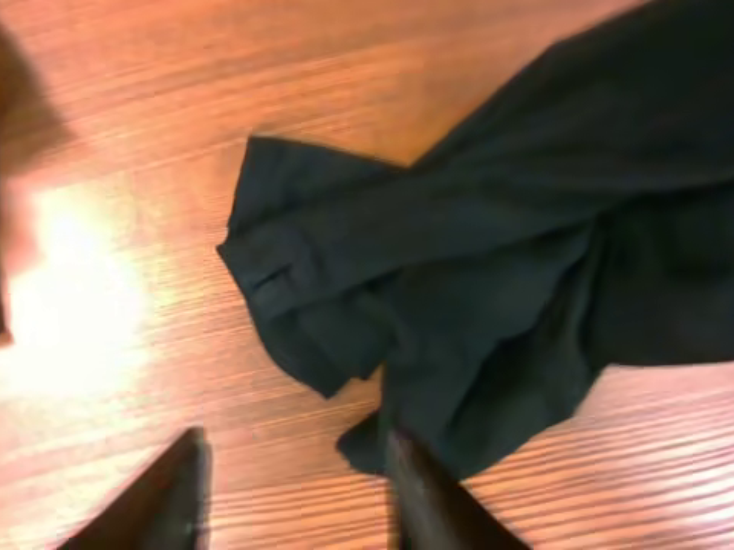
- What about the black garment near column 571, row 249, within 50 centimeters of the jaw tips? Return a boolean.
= true
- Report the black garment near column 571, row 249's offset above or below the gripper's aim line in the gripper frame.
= down: 5.0 centimeters
